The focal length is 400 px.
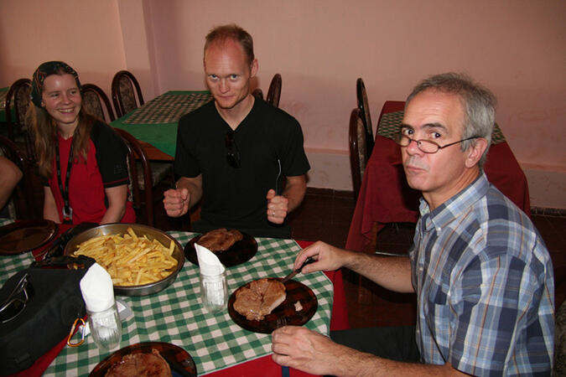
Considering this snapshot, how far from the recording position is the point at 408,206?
269cm

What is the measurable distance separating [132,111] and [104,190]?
196 centimetres

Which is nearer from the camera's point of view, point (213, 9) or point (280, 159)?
point (280, 159)

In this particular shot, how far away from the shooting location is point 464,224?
4.20 ft

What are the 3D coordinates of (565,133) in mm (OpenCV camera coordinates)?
(2797, -544, 3994)

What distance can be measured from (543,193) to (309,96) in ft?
8.47

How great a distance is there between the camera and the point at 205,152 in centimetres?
223

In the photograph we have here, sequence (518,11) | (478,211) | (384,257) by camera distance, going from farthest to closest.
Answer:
(518,11) > (384,257) > (478,211)

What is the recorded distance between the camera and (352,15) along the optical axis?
13.1ft

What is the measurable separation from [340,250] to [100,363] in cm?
96

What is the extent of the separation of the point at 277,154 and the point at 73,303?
1.28m

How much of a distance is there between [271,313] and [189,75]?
3.82 metres

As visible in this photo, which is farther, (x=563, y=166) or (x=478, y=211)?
(x=563, y=166)

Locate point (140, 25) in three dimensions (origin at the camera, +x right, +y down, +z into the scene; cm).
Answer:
(-152, -174, 430)

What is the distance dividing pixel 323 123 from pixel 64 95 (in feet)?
9.38

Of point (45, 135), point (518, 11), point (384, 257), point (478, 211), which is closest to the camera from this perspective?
point (478, 211)

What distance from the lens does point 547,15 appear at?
3.64 m

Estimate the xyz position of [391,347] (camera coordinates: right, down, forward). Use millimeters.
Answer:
(462, 679, 1724)

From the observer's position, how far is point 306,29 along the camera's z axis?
4125mm

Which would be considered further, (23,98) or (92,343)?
(23,98)

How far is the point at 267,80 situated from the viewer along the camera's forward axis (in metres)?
4.42

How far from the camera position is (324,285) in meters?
1.52

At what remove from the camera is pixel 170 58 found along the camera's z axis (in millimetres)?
4582
